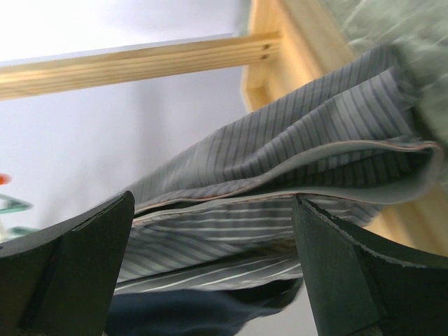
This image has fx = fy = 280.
Estimate the camera's range to the striped fabric at [280, 161].
=> I'd estimate 0.182 metres.
right shift needed to reach the striped fabric at [280, 161]?
=> yes
